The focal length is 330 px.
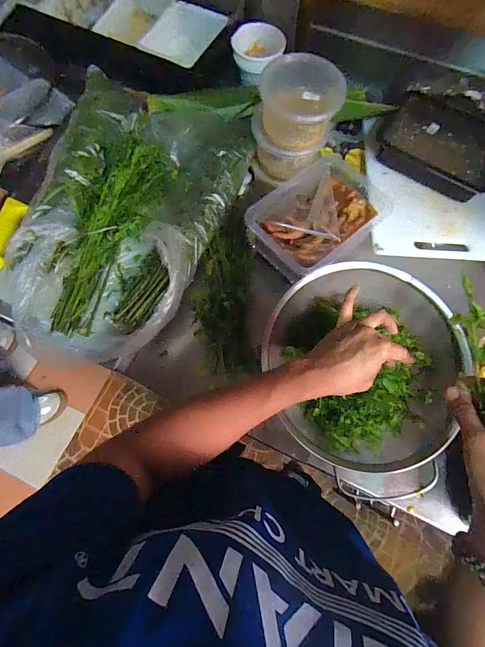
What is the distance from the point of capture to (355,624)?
0.649 feet

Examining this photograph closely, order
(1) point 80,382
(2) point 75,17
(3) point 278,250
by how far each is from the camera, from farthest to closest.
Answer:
(1) point 80,382 > (2) point 75,17 > (3) point 278,250

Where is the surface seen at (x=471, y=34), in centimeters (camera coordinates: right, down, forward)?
(36.1, -45.7, 52.2)

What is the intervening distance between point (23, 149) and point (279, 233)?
46.9 centimetres

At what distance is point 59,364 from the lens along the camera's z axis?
1269mm

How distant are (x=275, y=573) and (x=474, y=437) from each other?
21.5 cm

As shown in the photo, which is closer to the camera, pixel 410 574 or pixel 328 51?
pixel 410 574

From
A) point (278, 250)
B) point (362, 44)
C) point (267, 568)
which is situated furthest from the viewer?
point (362, 44)

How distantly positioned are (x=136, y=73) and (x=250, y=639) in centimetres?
77.1

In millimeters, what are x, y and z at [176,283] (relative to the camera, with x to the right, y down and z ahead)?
(-91, -56, 453)

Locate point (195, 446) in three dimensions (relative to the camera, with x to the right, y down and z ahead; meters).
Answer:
(-0.046, 0.121, 0.326)

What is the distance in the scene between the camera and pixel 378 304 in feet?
1.608

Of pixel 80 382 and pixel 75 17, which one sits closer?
pixel 75 17

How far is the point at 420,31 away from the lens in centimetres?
54.9

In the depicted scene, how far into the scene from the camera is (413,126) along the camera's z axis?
51.7cm

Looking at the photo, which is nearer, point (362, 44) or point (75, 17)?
point (362, 44)

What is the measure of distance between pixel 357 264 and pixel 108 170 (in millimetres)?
402

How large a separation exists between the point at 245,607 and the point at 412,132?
0.618 meters

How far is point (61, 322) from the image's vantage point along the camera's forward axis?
0.447m

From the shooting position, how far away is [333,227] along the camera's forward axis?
478 mm

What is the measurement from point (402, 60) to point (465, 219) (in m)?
0.310

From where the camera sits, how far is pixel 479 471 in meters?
0.289

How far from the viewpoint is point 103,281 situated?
0.485 meters
